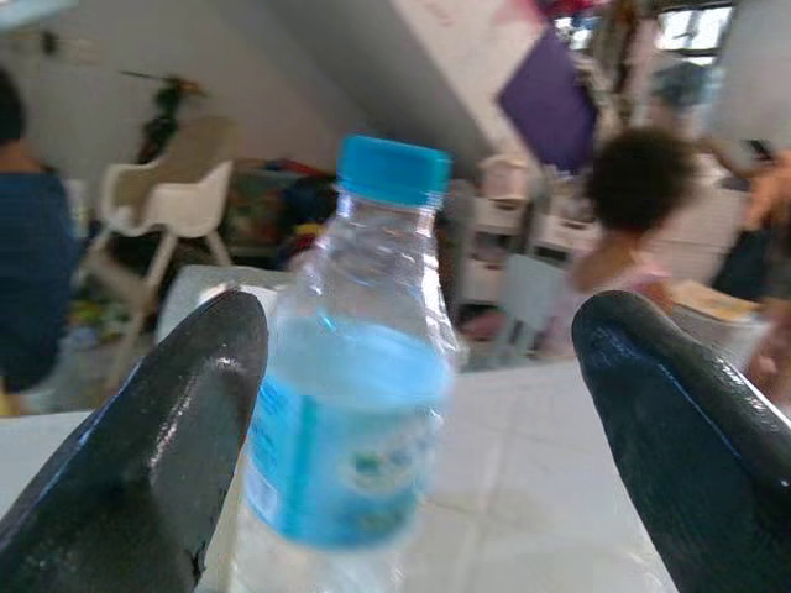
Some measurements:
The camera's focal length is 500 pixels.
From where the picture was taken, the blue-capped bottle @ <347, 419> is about 5.4 inches away.
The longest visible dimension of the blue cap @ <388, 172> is 1.3 inches.
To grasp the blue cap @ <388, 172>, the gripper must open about 0.7 inches.
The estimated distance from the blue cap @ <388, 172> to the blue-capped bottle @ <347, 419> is 2.8 inches.
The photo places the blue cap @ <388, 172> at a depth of 5.8 inches.
